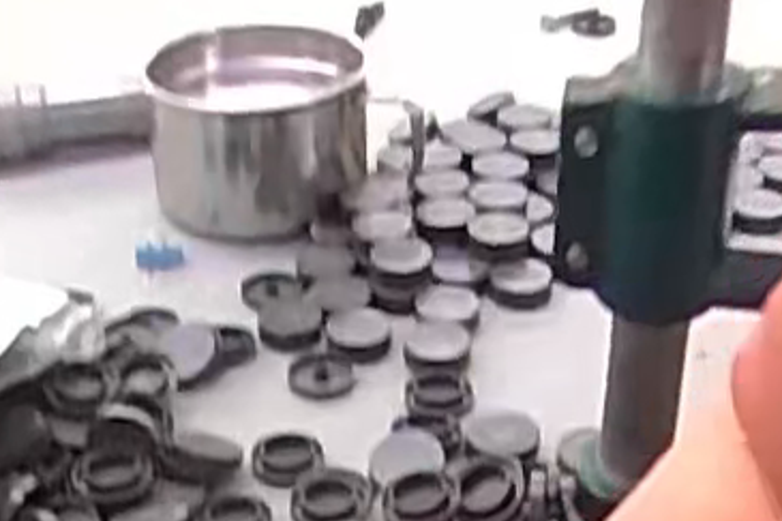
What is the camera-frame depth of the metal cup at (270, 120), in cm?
81.6
